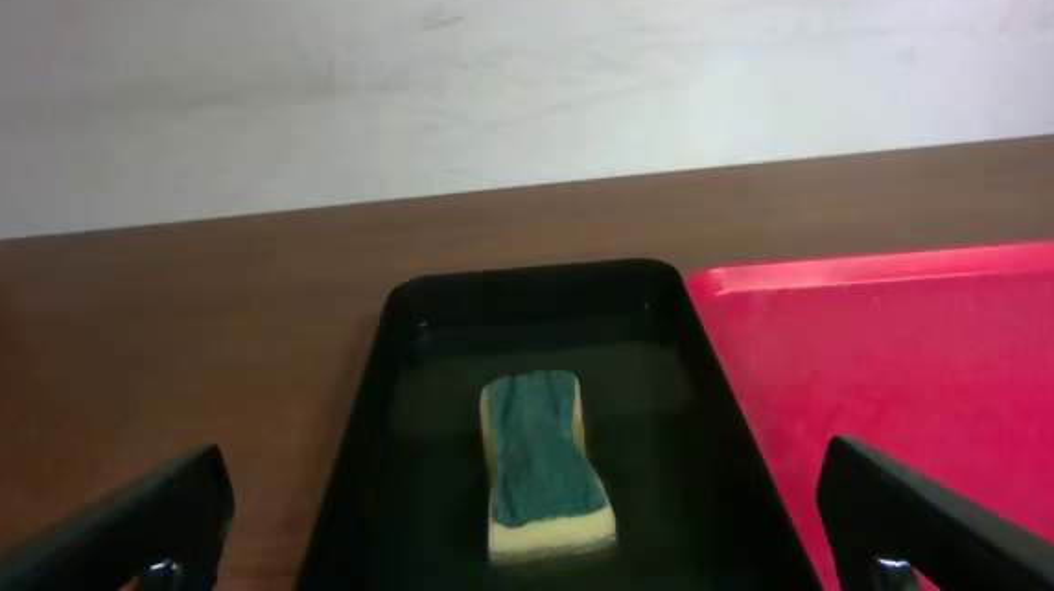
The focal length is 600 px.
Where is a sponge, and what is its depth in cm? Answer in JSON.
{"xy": [553, 520], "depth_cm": 25.5}
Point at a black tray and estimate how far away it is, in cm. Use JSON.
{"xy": [594, 321], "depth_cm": 40.8}
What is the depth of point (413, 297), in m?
0.40
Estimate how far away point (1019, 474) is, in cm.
27.9
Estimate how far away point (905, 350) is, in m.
0.36
